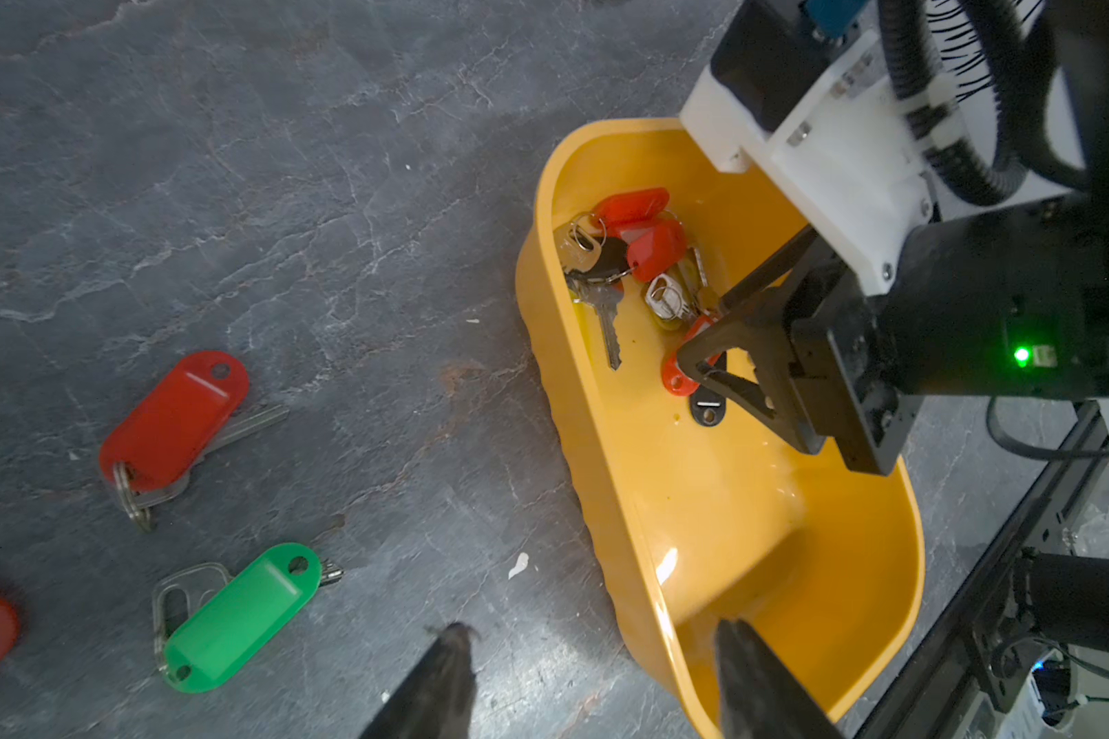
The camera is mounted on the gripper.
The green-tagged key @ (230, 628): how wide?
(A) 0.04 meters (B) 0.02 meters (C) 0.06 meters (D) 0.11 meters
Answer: B
